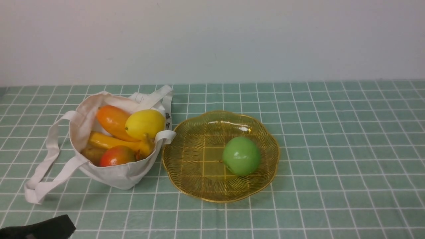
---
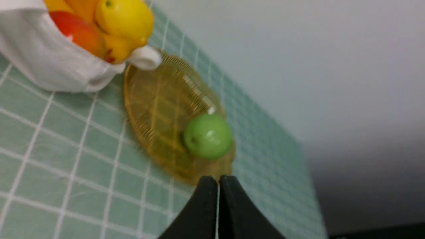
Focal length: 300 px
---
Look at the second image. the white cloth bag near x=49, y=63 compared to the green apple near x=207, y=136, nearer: the white cloth bag
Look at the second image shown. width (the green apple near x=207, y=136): 67 millimeters
